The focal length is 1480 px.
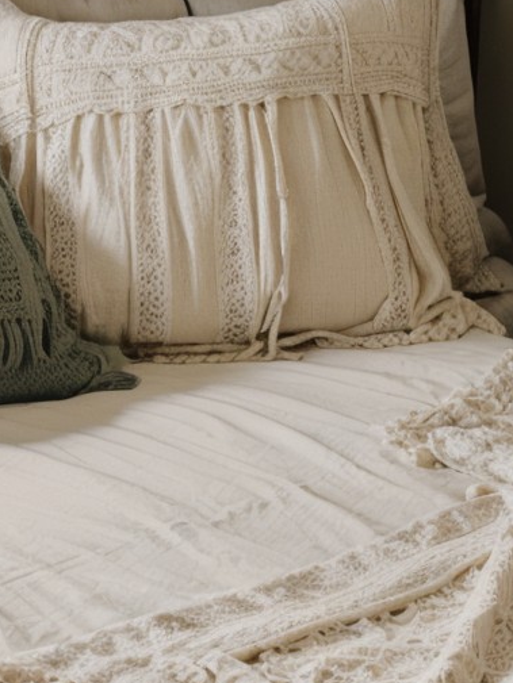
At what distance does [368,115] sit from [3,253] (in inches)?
25.2

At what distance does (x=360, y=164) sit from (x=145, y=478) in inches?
26.9

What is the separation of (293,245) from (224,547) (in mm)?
660

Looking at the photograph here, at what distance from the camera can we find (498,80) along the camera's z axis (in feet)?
10.4

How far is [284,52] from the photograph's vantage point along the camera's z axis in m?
2.19

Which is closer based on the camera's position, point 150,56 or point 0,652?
point 0,652

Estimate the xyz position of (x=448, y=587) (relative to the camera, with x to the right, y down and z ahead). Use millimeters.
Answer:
(194, 248, 1536)

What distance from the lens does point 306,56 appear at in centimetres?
220

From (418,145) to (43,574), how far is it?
104 centimetres

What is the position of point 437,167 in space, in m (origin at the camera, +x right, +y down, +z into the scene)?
(0.29, -0.28, 2.36)

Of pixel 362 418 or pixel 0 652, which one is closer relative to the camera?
pixel 0 652

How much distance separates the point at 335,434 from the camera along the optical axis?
6.20 feet

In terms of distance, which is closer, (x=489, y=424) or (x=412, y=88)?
(x=489, y=424)

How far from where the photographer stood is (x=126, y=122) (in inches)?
84.1

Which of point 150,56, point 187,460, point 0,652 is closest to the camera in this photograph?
point 0,652

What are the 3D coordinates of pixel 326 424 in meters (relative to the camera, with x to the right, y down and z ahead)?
(0.09, 0.10, 1.92)

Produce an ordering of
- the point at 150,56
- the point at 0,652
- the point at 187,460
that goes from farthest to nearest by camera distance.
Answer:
the point at 150,56
the point at 187,460
the point at 0,652

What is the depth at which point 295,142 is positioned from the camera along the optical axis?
2.18 metres

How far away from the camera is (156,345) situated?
7.09ft

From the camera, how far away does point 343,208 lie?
220 cm

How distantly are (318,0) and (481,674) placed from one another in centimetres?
122

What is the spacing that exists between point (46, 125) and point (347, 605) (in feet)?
3.16

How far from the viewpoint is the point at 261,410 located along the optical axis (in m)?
1.96
